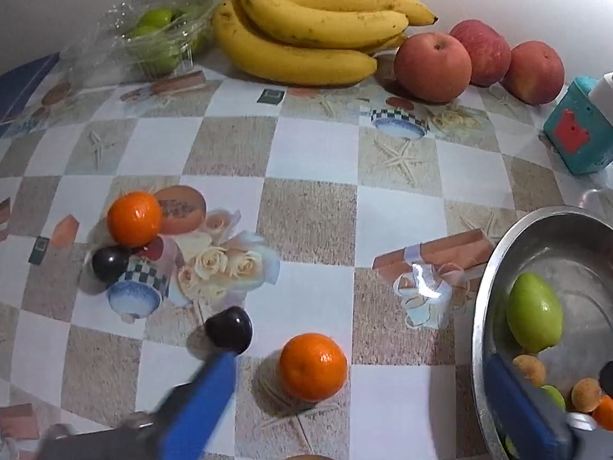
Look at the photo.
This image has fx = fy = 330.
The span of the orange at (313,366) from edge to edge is 3.5 cm.
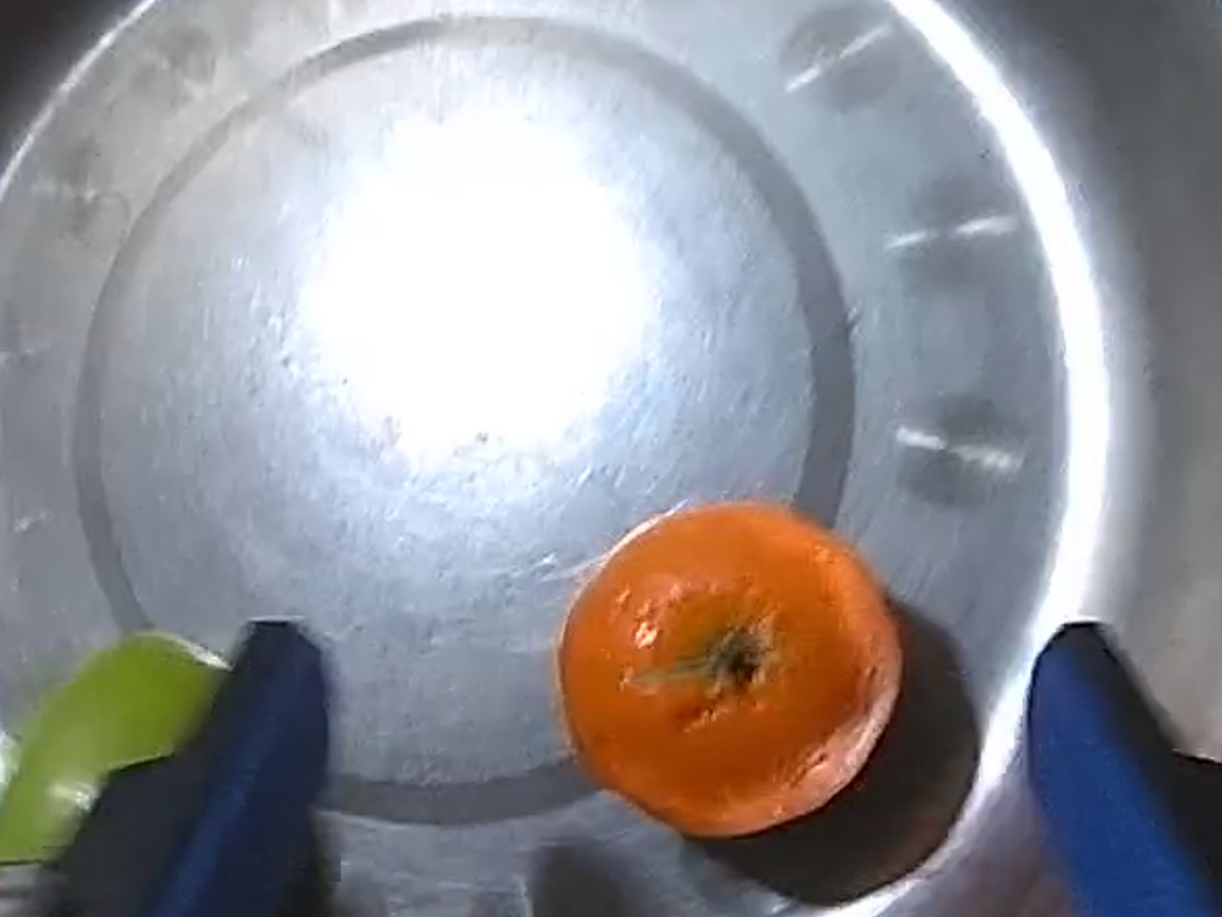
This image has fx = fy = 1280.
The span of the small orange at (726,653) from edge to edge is 3.6 cm.
